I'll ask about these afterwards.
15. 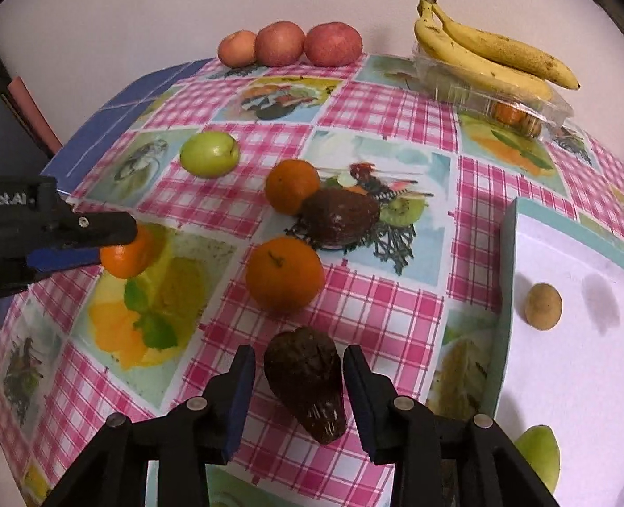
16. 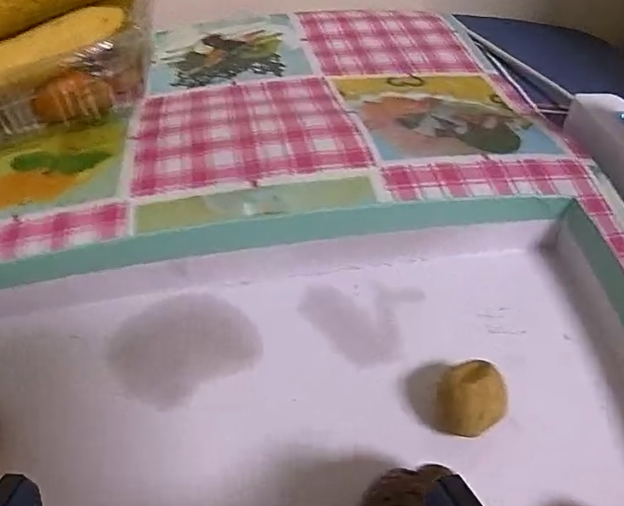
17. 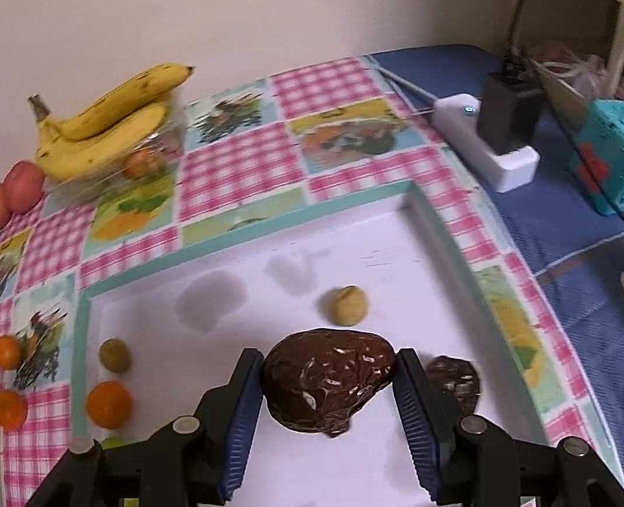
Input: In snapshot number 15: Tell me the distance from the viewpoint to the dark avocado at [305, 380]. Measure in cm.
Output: 9.6
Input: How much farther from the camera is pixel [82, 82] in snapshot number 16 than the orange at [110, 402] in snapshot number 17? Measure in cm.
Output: 9.1
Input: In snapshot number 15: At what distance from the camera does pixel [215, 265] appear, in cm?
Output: 16.5
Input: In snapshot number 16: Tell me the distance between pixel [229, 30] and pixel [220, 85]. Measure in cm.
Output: 9.3
